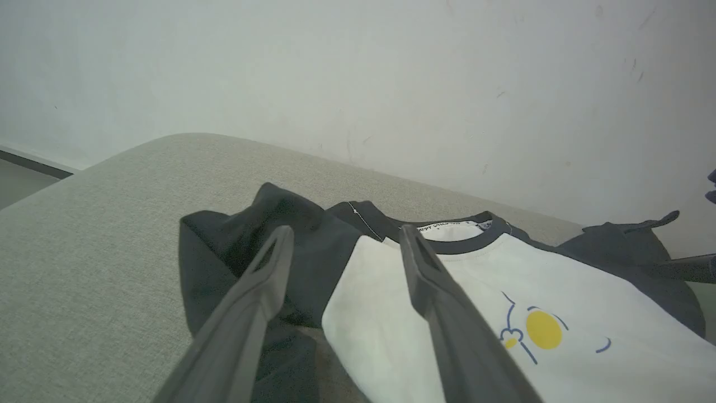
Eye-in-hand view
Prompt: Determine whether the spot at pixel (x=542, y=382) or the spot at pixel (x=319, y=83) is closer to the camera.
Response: spot at pixel (x=542, y=382)

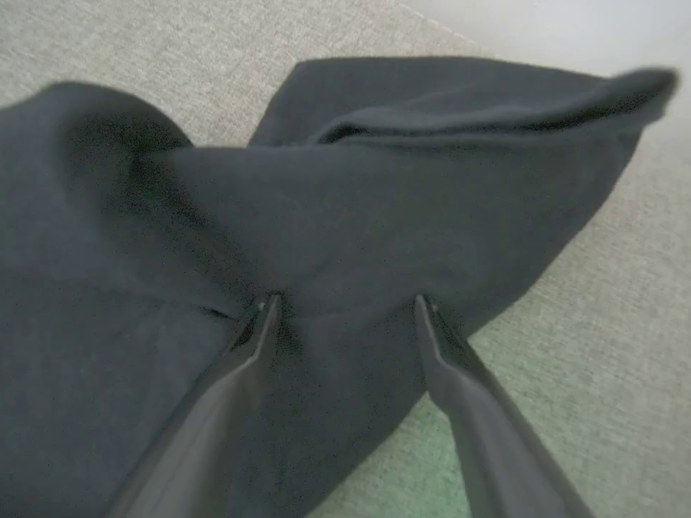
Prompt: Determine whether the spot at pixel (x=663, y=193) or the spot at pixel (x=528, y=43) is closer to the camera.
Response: spot at pixel (x=663, y=193)

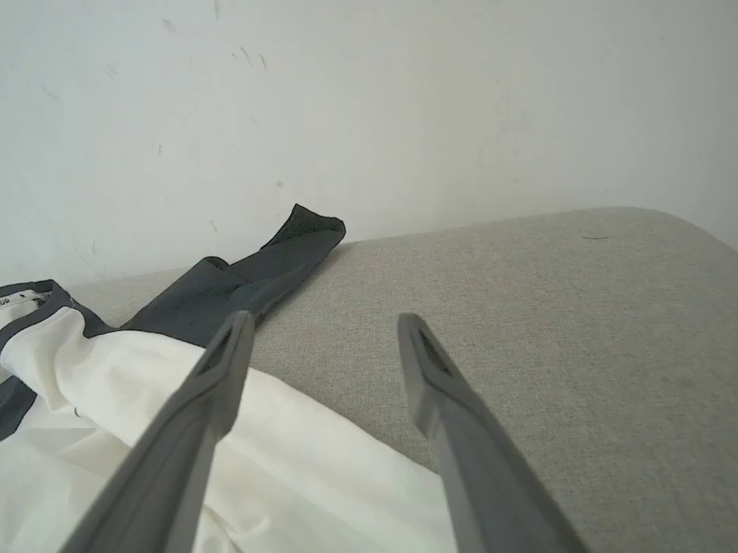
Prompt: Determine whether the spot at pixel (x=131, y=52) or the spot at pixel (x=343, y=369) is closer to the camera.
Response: spot at pixel (x=343, y=369)

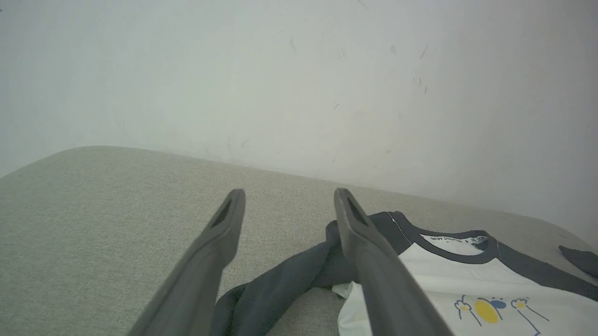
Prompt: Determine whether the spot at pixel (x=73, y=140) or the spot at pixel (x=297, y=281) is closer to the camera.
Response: spot at pixel (x=297, y=281)

